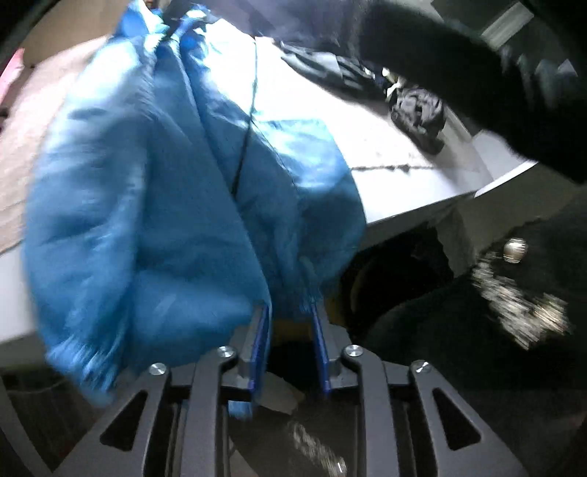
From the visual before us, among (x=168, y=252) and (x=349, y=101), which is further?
(x=349, y=101)

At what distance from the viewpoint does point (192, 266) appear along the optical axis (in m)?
0.133

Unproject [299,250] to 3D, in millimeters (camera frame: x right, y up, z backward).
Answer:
(7, -3, -170)

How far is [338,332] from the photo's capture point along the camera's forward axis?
9.0 centimetres

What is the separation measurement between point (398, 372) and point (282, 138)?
7.84 inches

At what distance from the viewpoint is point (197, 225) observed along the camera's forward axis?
136mm

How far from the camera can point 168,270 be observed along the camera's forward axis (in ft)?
0.415

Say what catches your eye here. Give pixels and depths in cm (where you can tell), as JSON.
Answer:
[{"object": "bed", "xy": [404, 161], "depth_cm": 34.7}, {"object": "dark sleeve", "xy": [477, 84]}, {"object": "blue garment", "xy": [153, 206]}]

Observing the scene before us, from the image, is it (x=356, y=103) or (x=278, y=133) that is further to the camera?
(x=356, y=103)

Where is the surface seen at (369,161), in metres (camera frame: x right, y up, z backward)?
(0.114, 0.123, -0.294)

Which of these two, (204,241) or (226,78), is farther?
(226,78)

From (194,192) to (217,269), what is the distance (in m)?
0.054

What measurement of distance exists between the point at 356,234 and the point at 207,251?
0.135 meters

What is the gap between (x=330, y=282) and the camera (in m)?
0.192

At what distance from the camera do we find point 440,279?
0.741 m

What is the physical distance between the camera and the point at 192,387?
0.054 metres

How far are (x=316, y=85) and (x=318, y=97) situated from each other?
0.147 ft

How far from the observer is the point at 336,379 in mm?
68
